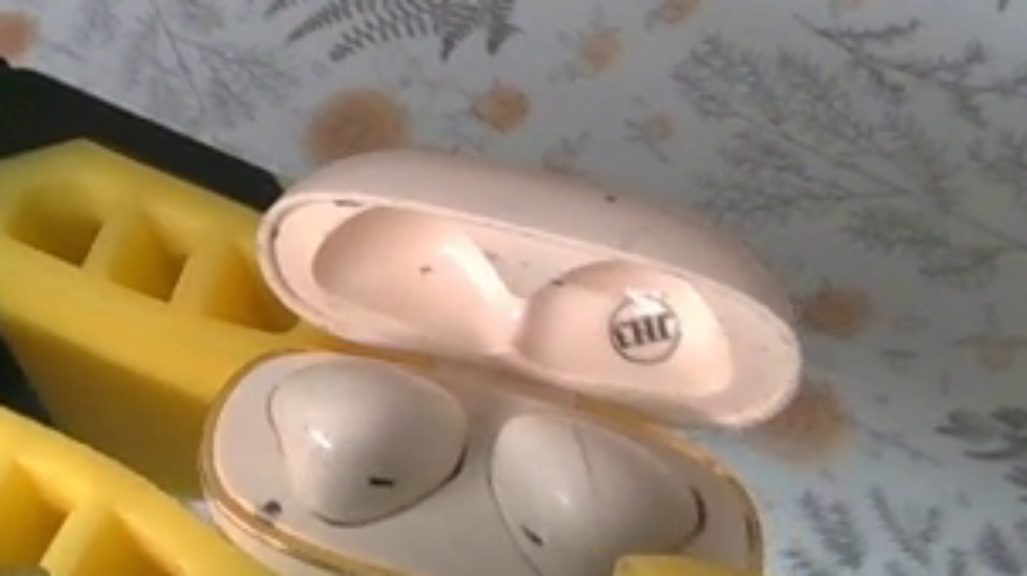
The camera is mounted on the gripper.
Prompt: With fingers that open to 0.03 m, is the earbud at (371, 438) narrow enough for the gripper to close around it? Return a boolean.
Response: true

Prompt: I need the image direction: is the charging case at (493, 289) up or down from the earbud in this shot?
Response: up

